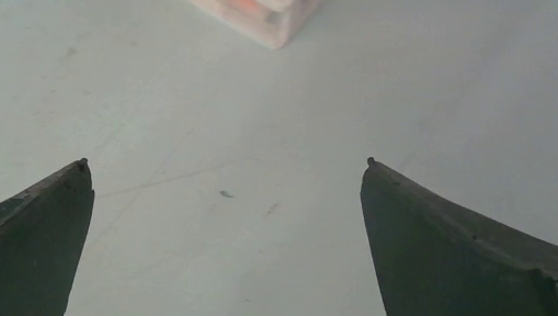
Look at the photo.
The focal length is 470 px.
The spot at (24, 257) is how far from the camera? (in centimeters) Roughly 9.6 centimeters.
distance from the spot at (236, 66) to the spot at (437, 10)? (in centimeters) Roughly 24.8 centimeters.
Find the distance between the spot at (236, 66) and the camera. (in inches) Roughly 20.1 inches.
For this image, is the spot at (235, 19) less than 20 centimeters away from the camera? No.
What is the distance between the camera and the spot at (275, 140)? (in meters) Roughly 0.482 meters.
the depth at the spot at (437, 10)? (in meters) Roughly 0.559 meters.
